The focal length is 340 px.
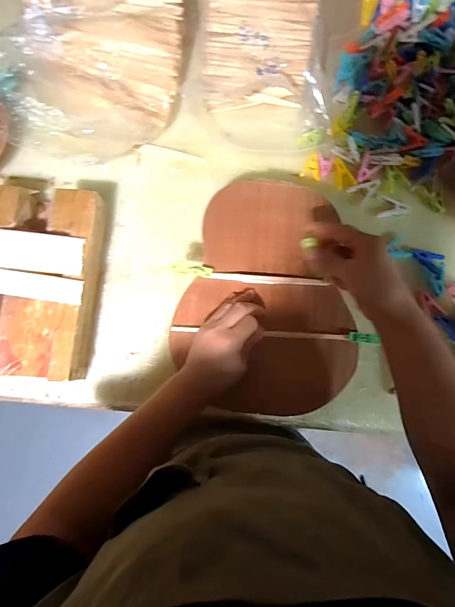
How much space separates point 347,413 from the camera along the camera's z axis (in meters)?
0.513

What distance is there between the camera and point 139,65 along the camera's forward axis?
53.0cm

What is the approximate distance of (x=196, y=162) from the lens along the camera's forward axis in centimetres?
57.4

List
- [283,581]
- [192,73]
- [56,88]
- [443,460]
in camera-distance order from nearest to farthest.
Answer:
[283,581] → [443,460] → [56,88] → [192,73]

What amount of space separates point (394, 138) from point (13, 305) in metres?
0.657

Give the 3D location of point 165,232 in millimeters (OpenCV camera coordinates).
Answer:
(-102, -118, 560)

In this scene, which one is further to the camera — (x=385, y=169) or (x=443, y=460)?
(x=385, y=169)

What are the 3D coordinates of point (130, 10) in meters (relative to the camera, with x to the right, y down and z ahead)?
(-0.149, -0.449, 0.519)

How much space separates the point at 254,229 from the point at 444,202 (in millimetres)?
338

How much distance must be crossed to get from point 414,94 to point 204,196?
395 millimetres

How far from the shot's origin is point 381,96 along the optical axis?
1.898 ft

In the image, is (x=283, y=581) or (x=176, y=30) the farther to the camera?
(x=176, y=30)

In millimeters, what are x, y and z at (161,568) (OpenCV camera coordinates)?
(-37, 147, 187)

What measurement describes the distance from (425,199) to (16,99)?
2.155 feet

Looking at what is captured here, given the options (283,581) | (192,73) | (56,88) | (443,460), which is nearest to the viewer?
(283,581)

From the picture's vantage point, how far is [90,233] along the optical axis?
0.471 meters

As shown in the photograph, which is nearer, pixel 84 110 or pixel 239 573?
pixel 239 573

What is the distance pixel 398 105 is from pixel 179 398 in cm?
59.7

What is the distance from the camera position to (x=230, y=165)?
22.73 inches

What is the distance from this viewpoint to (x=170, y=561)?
0.191 meters

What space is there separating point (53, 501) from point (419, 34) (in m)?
0.848

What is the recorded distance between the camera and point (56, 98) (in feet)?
1.705

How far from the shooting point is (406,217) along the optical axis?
1.829 ft
